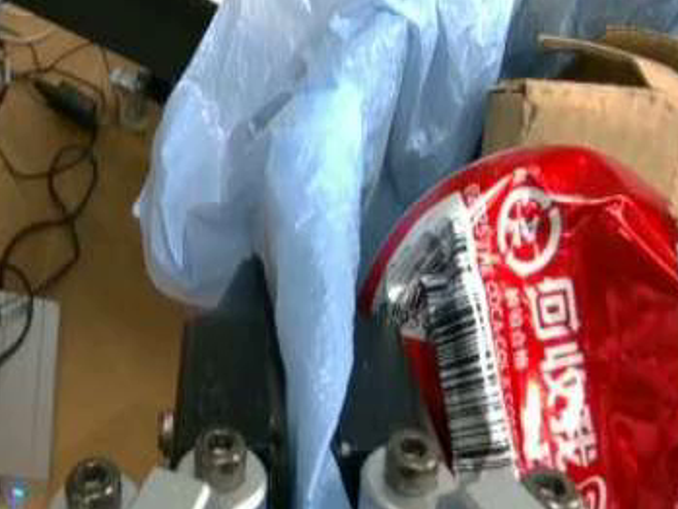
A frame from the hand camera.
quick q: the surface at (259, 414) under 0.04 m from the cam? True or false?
false

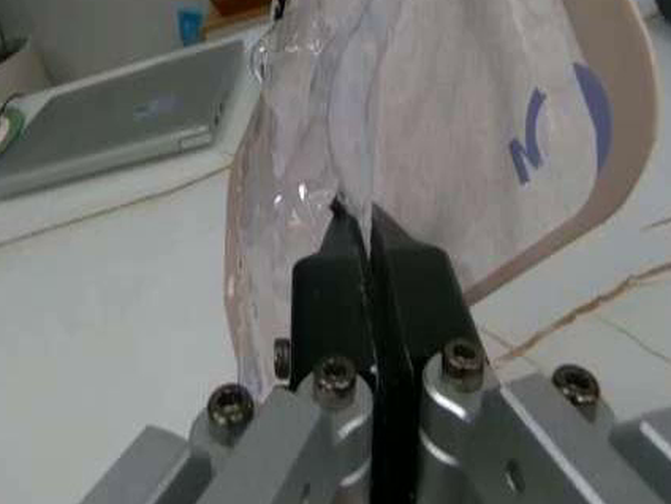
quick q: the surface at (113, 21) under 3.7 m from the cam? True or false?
true

